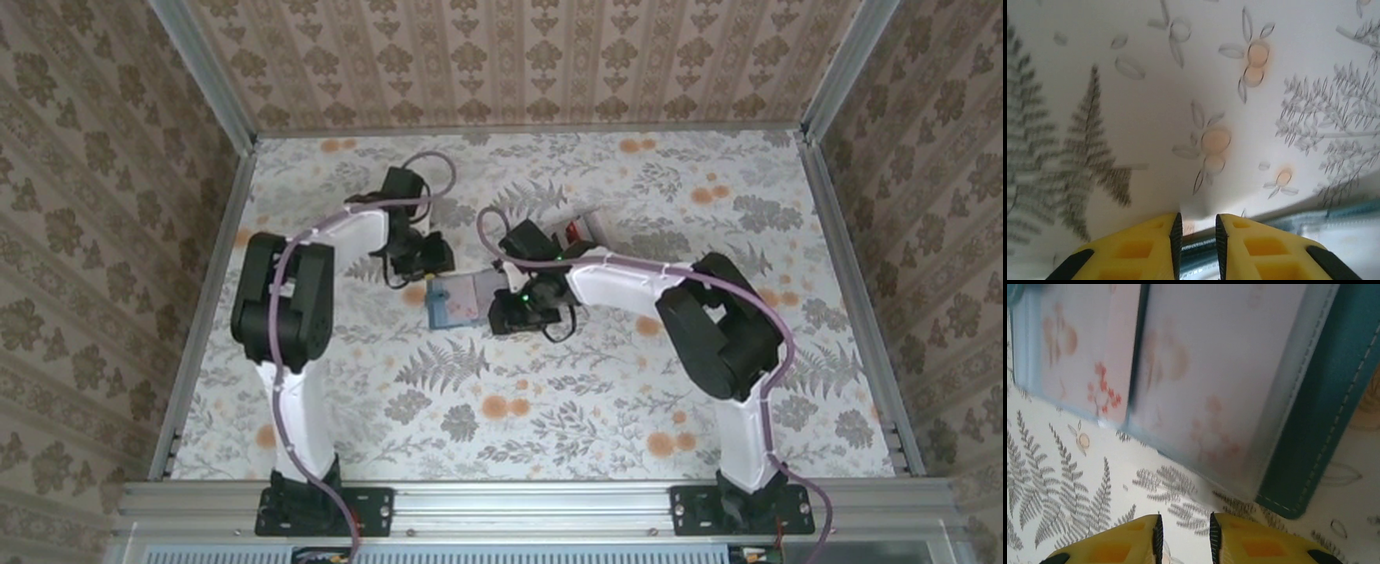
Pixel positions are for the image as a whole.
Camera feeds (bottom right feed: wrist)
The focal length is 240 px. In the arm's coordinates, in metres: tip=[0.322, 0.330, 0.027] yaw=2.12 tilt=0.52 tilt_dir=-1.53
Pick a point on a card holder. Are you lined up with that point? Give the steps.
Card holder: at (1319, 408)
Going straight down, the gripper lands at: (1200, 508)
Offset right in the picture ≈ 0.042 m
Offset up in the picture ≈ 0.045 m
Picture right, in the arm's axes = (cos(yaw), sin(yaw)) = (cos(2.12), sin(2.12)) = (-0.522, 0.853)
Picture up, in the arm's axes = (-sin(yaw), cos(yaw)) = (-0.853, -0.522)
Move = offset right × picture right + offset up × picture up = 0.042 × (-0.522, 0.853) + 0.045 × (-0.853, -0.522) = (-0.060, 0.012) m
Goal = tip + move = (0.322, 0.330) + (-0.060, 0.012) = (0.262, 0.342) m
Length of the move = √((-0.060)² + 0.012²) = 0.061 m
Lined up (within 0.02 m)? 0.061 ≥ 0.02, so no
